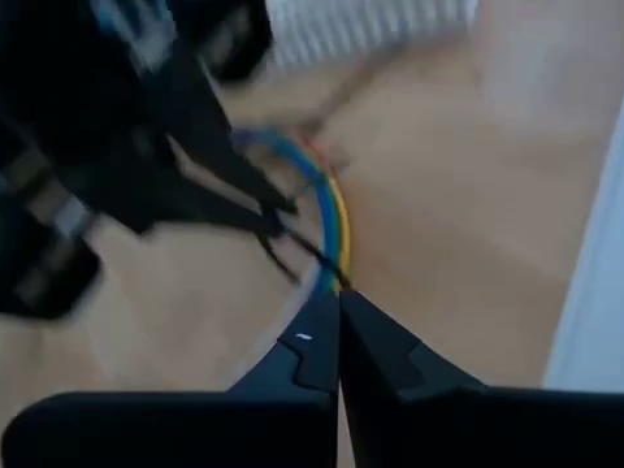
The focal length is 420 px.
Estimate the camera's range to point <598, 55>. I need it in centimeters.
About 25.1 cm.
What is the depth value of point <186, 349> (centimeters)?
About 26.3 cm.
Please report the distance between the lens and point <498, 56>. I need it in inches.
About 11.4 in.
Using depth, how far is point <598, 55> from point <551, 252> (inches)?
About 5.4 in.
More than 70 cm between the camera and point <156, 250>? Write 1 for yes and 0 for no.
0
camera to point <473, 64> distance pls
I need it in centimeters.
About 29.6 cm.
